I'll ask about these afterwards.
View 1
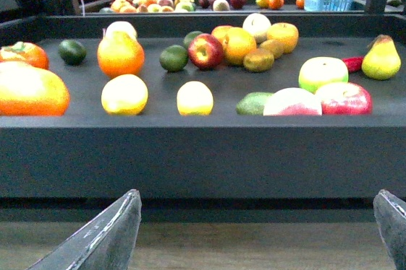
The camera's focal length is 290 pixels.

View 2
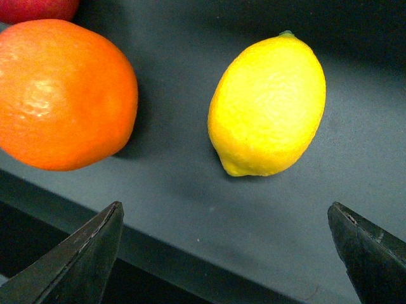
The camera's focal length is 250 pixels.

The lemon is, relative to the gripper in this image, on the right.
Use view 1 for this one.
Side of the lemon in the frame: left.
